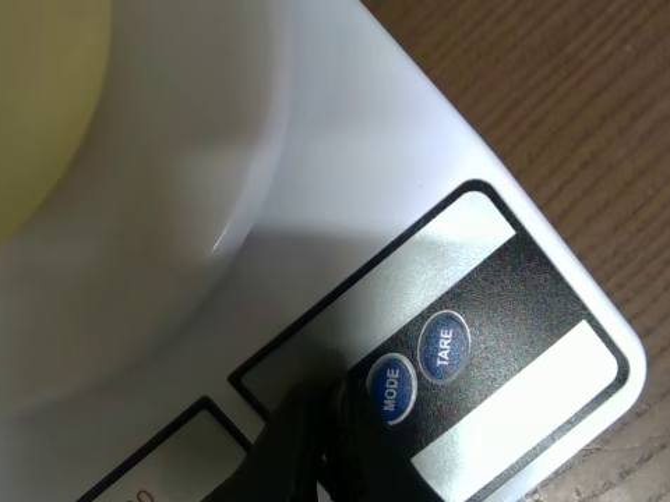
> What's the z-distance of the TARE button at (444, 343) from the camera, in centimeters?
9.5
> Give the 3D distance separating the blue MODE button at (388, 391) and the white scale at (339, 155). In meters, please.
0.050
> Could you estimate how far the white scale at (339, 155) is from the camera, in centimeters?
9.4
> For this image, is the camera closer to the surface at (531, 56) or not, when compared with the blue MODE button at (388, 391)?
No.
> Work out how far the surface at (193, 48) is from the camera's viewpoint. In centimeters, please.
8.3
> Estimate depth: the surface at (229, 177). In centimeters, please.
8.7
